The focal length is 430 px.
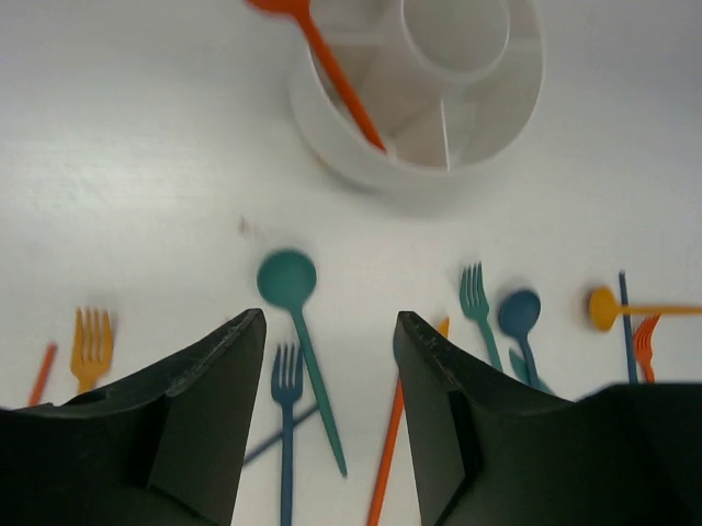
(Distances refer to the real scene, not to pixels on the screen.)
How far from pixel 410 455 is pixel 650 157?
0.374 m

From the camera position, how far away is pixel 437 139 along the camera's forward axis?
265 millimetres

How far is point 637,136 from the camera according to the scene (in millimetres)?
421

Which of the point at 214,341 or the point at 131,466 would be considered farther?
the point at 214,341

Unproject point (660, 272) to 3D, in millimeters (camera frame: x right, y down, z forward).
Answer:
(314, 2, 424)

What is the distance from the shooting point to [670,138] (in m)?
0.433

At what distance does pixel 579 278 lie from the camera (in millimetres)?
395

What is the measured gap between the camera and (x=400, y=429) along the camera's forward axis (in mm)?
340

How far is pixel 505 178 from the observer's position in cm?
37.6

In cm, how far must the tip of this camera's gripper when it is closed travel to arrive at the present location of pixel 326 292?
17.8

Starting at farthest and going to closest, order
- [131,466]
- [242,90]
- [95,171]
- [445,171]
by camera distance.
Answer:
[242,90]
[95,171]
[445,171]
[131,466]

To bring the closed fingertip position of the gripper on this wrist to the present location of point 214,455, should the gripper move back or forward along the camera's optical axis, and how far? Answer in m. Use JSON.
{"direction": "back", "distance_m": 0.052}

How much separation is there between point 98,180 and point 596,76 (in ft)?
1.459

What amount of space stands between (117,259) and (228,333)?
211 millimetres

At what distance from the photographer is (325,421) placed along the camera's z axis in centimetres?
31.9

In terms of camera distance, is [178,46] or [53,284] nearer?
[53,284]

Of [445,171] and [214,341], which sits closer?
[214,341]

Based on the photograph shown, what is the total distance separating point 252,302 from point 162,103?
0.506 ft

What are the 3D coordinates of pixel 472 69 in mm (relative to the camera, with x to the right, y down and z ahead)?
(79, -126, 268)

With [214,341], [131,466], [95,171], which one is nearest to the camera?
[131,466]

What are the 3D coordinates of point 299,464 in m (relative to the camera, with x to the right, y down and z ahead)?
(-0.035, 0.144, 0.317)

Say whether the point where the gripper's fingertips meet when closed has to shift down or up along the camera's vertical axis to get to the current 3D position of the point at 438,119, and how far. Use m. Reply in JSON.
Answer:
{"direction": "up", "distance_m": 0.108}

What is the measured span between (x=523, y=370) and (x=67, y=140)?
395 mm

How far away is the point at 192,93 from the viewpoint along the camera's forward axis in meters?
0.304

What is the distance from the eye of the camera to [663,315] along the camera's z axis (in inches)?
16.62

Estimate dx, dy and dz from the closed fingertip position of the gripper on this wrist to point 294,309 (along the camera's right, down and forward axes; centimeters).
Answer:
(-3.3, 1.2, 16.2)

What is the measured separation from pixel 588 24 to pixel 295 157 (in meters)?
0.323
